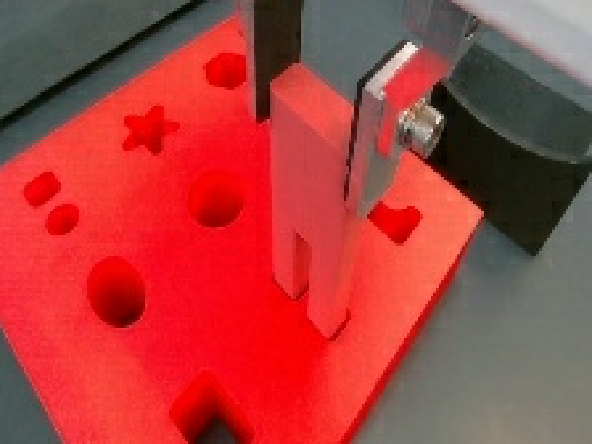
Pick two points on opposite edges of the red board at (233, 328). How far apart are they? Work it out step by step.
Real span ~ 23.1 cm
Edge pixels: (11, 164), (357, 420)
Span in the image = sqrt((357 - 11)**2 + (420 - 164)**2) = 430 px
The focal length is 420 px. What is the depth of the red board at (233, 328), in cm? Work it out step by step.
Depth = focal length * real span / span in the image = 420 * 23.1 / 430 = 22.6 cm
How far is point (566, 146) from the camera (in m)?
0.33
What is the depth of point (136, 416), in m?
0.18
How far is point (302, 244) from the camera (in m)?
0.19
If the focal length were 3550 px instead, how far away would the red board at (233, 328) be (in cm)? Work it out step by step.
Depth = focal length * real span / span in the image = 3550 * 23.1 / 430 = 190.7 cm
